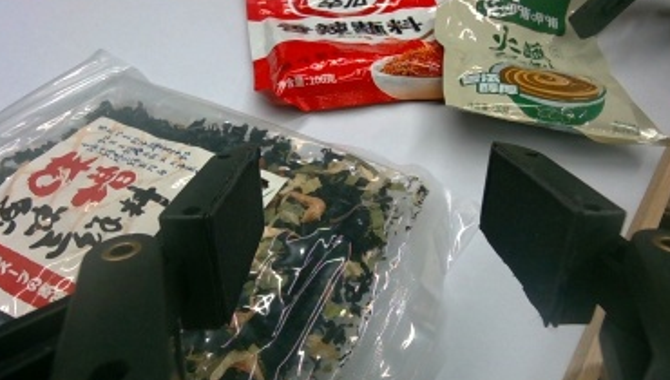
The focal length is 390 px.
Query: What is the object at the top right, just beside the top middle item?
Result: A pale green and cream food packet
Query: Which is the more faraway one, the point at (47, 19) or the point at (29, 250)?
Result: the point at (47, 19)
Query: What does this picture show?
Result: A robot gripper's two black fingers are over a white surface holding a clear bag of dried seaweed mix, a red food packet and a pale green food packet.
